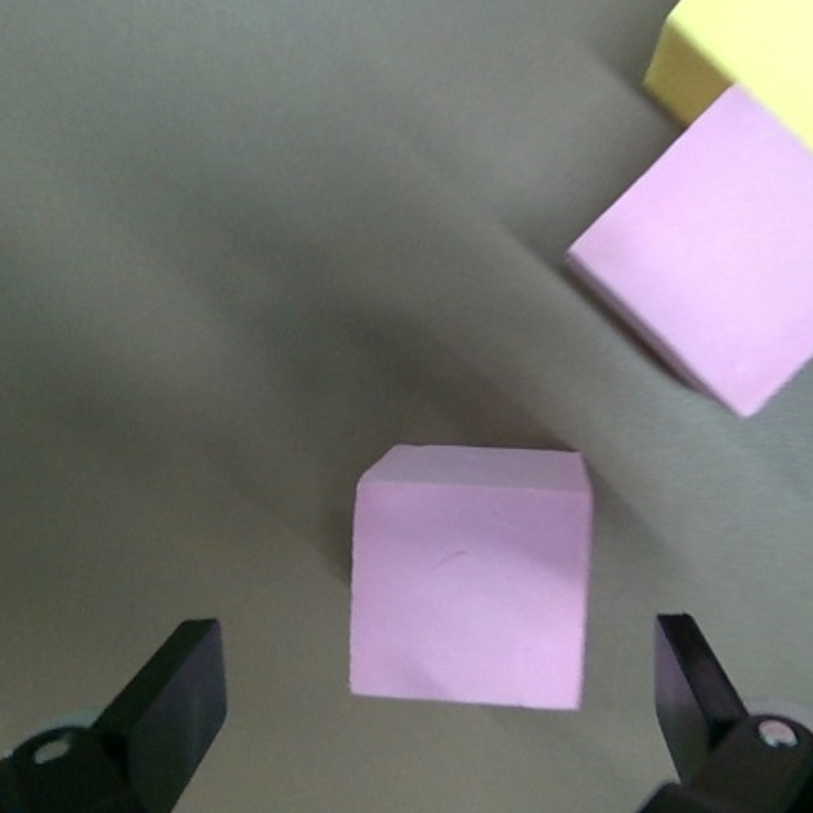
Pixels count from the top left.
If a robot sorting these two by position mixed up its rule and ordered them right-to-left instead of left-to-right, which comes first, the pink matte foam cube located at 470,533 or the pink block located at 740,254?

The pink block

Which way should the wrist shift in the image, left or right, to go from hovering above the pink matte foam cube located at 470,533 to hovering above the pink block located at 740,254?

Right

